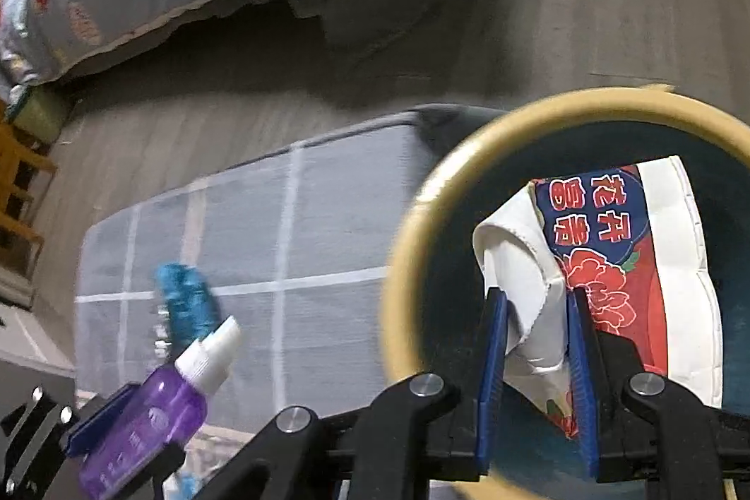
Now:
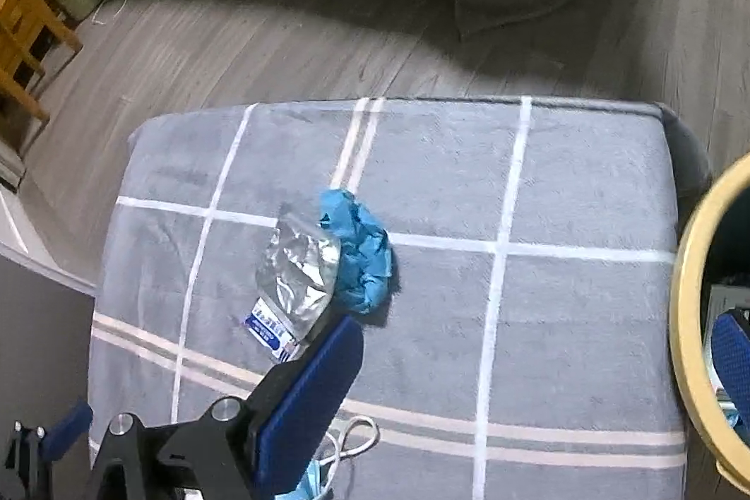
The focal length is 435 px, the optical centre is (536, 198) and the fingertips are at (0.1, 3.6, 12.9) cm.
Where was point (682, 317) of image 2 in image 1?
[390, 331]
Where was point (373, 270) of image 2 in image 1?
[200, 320]
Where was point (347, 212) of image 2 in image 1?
[173, 279]
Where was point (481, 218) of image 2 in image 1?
[268, 262]
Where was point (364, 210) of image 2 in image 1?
[193, 274]
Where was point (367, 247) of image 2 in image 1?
[193, 303]
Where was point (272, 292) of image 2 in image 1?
[158, 348]
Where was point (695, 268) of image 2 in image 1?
[398, 278]
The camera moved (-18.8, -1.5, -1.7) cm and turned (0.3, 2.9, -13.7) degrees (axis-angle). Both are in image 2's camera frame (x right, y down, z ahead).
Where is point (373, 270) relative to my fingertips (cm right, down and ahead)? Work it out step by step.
In image 1: (200, 320)
Lens distortion: too large to triangulate
Depth by eye ≈ 25.9 cm
Right of the camera ≈ -10.3 cm
Down from the camera ≈ 4.5 cm
From the fingertips = (right, down, depth) − fingertips = (-10.3, 4.5, 25.9) − (0.1, 3.6, 12.9) = (-10.4, 0.9, 13.0) cm
Between the fingers? no
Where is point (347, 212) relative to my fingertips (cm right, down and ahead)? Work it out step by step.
In image 1: (173, 279)
Lens distortion: too large to triangulate
Depth by eye ≈ 25.2 cm
Right of the camera ≈ -11.7 cm
Down from the camera ≈ 0.9 cm
From the fingertips = (right, down, depth) − fingertips = (-11.7, 0.9, 25.2) − (0.1, 3.6, 12.9) = (-11.8, -2.7, 12.3) cm
Between the fingers? no
